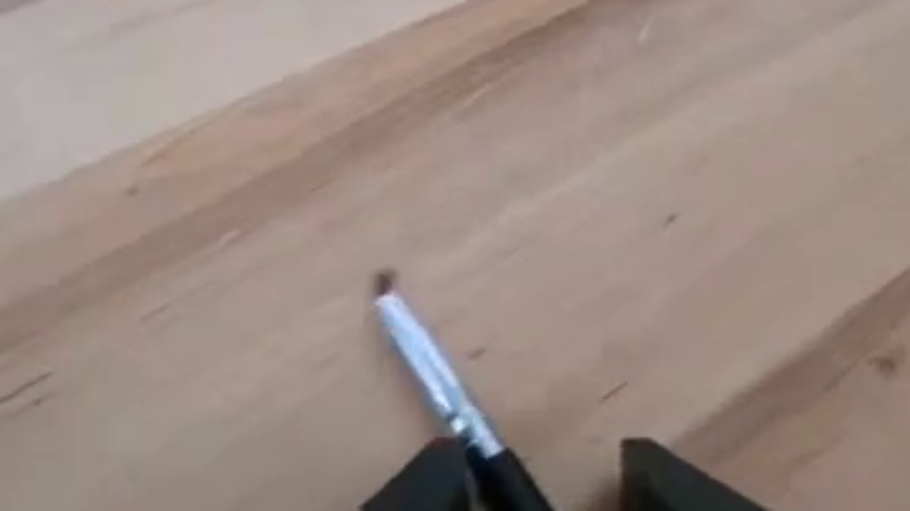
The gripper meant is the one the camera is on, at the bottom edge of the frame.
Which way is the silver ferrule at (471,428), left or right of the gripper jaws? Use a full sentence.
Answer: To center on the silver ferrule at (471,428), the arm must translate left.
